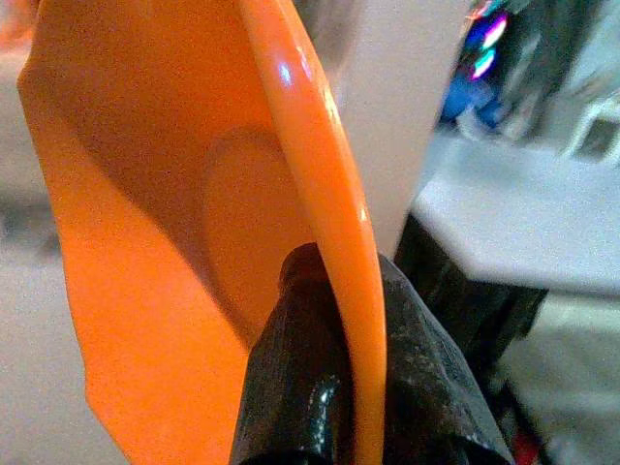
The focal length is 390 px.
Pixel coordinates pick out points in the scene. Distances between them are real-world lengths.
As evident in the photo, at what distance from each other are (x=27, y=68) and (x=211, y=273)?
11.0 centimetres

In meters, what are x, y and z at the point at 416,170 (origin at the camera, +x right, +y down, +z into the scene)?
(0.120, -0.064, 0.438)

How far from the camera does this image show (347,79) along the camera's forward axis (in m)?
0.381

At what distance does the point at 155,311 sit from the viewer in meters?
0.176

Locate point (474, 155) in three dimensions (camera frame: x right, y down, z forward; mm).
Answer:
(315, -139, 745)

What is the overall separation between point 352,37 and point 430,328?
36.1cm

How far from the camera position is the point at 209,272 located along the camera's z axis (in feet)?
0.553

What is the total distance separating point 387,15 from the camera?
35.7cm

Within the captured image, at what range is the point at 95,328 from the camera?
0.179 m

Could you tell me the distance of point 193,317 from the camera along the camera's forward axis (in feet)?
0.559

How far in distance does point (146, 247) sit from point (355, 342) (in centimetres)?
14.4

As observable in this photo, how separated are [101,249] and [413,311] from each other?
0.162m

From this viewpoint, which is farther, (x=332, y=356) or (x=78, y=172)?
(x=78, y=172)

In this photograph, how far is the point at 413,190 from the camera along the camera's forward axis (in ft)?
1.485

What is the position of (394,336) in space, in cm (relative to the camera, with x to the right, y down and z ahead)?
(1.3, 1.6, 6.0)

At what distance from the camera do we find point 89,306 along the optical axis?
181 millimetres

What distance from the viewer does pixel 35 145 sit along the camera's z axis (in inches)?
6.92

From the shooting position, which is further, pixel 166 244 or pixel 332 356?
pixel 166 244

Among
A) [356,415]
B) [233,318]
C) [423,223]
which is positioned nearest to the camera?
[356,415]

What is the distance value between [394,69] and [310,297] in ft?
1.192

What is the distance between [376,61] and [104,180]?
0.287 meters

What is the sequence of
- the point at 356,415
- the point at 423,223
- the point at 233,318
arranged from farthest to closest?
the point at 423,223
the point at 233,318
the point at 356,415

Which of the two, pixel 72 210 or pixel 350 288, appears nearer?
pixel 350 288
